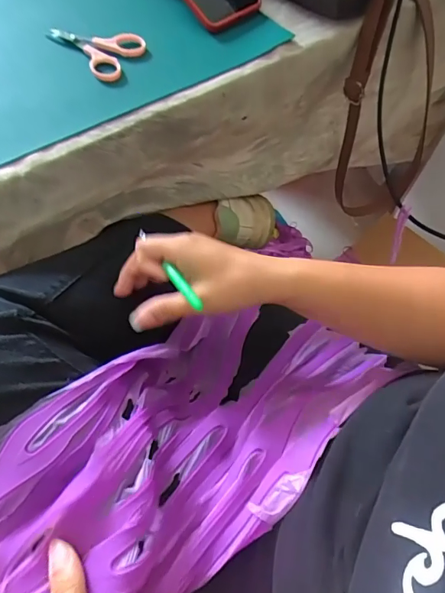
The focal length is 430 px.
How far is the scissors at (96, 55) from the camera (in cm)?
45.8
